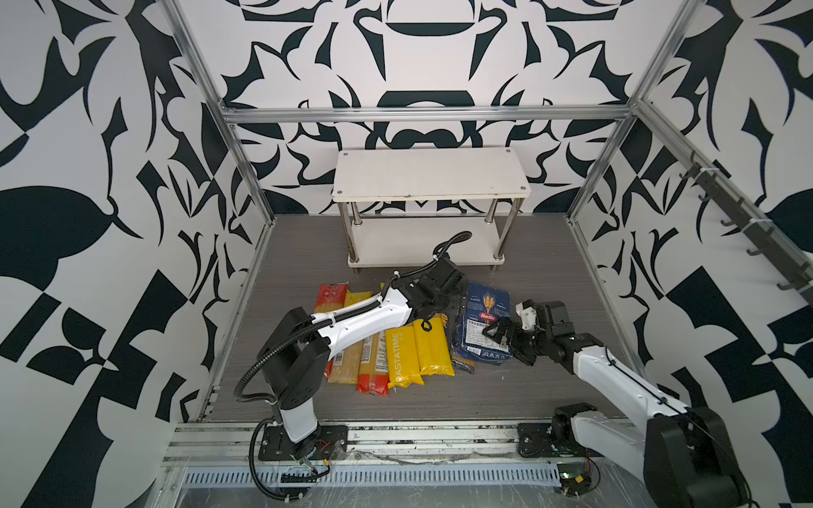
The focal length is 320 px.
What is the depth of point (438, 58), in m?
0.851
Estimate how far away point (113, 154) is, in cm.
61.0
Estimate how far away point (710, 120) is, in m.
0.717
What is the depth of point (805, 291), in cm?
51.9
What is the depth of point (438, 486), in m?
0.697
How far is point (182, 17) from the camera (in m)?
0.769
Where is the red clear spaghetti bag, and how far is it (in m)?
(373, 378), 0.814 m
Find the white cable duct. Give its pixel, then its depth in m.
(456, 474), 0.715 m
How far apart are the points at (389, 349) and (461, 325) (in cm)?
20.1
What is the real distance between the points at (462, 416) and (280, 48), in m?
1.042
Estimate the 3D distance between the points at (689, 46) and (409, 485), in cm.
121.9
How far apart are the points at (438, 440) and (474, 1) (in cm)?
104.1
